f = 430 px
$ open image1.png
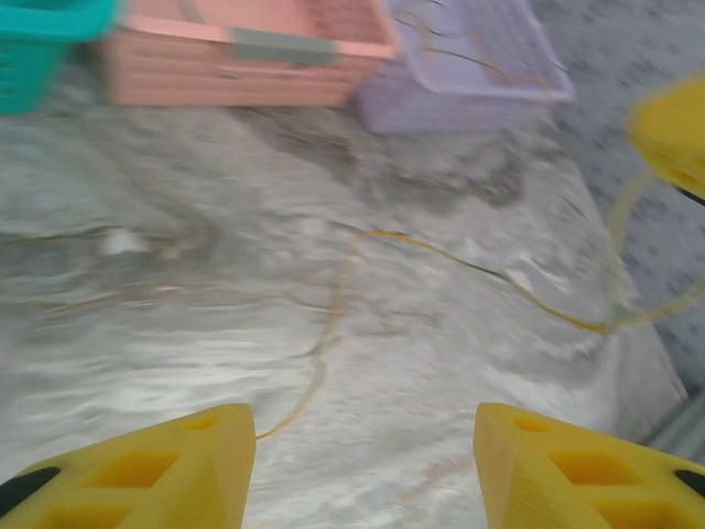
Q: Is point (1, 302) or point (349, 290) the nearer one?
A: Point (1, 302).
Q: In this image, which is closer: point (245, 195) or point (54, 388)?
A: Point (54, 388).
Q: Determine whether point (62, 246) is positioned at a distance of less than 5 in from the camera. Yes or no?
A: No.
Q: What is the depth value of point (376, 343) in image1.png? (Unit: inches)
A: ~12.9 in.
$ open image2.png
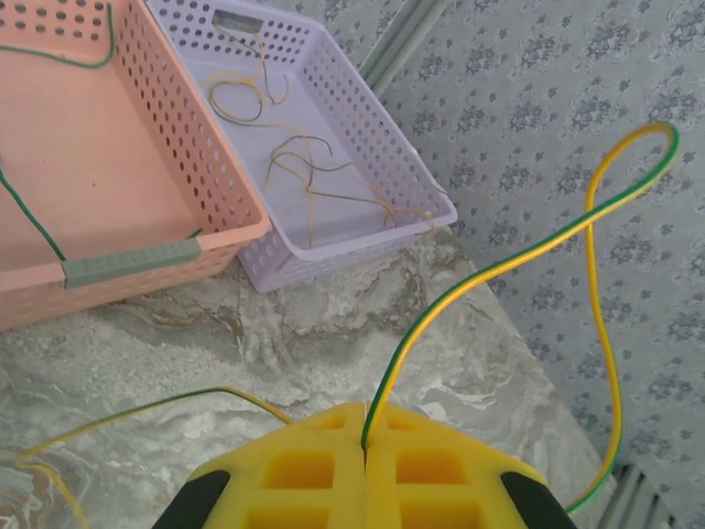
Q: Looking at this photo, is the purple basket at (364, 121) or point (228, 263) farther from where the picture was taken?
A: The purple basket at (364, 121).
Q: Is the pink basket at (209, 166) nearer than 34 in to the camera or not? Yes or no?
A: Yes.
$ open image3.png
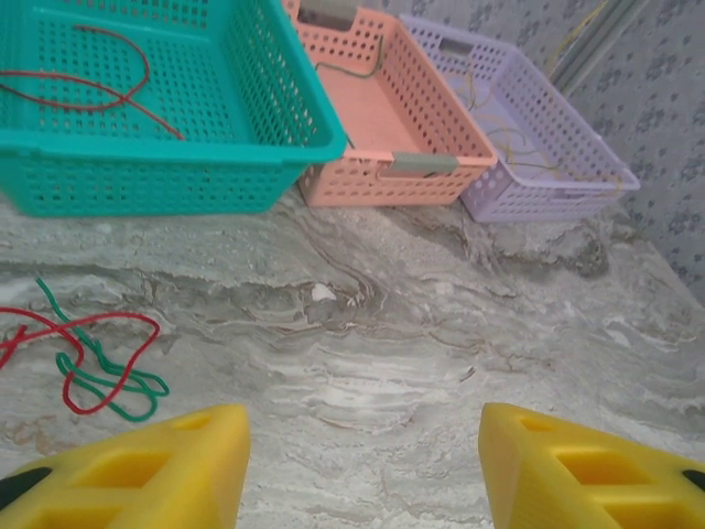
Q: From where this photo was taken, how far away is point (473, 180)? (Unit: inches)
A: ~19.8 in.
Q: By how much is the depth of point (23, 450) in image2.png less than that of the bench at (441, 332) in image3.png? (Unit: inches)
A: 6.2 in.
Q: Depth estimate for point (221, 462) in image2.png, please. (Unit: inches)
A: ~2.6 in.
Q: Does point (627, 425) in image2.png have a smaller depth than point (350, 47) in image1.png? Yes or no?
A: No.
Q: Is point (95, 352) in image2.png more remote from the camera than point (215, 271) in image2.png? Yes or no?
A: No.
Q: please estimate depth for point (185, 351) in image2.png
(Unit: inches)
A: ~12.9 in.
